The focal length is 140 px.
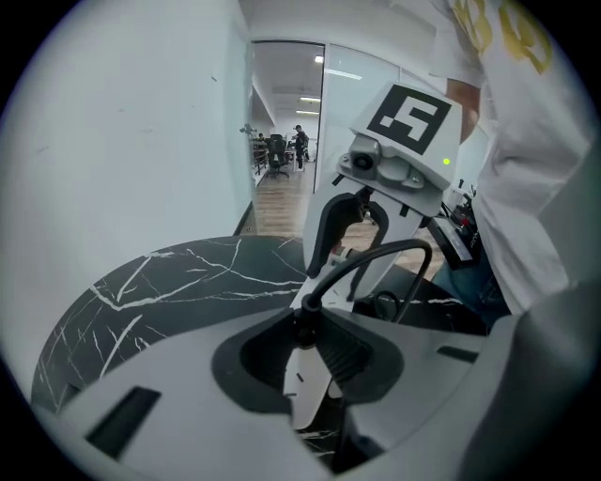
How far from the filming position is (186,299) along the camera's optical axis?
0.464 feet

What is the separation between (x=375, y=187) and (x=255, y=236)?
21.7 cm

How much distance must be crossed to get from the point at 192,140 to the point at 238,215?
2.862ft

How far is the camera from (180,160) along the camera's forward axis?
51.4 cm

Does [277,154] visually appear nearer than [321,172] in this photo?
No

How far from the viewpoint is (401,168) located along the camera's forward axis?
9.2cm

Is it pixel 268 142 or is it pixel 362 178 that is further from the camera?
pixel 268 142

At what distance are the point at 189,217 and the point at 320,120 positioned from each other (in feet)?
6.29

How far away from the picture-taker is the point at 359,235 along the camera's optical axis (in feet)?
5.59

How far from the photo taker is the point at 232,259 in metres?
0.20

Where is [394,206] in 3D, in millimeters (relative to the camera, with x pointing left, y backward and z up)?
(-80, -106, 29)

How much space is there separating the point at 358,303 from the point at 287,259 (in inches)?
4.61

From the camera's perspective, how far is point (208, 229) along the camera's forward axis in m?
0.85

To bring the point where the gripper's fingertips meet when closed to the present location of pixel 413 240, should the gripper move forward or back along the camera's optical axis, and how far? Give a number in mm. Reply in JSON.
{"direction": "back", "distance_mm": 32}

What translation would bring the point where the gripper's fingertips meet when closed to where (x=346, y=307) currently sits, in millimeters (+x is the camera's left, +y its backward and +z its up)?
(-33, -10, -9)

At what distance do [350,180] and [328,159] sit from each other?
6.675 feet

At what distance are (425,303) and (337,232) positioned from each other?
17.2 cm

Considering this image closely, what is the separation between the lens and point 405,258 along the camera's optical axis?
133.2 cm

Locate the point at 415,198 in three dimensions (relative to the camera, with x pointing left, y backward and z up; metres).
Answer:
(-0.093, -0.094, 0.034)

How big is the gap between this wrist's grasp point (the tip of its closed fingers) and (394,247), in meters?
0.08

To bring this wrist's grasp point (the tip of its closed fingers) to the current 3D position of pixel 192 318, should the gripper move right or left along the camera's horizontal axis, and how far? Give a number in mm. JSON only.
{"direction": "left", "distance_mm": 130}

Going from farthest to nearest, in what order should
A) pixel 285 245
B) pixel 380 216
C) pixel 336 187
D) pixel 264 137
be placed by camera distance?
pixel 264 137 > pixel 285 245 > pixel 336 187 > pixel 380 216

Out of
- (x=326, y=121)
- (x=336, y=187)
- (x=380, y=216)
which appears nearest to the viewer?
(x=380, y=216)

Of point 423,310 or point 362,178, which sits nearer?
point 362,178

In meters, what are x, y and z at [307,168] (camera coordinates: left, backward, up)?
(-0.181, -3.678, 1.997)

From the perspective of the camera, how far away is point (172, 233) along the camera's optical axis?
0.51m

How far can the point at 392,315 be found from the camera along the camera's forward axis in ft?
0.49
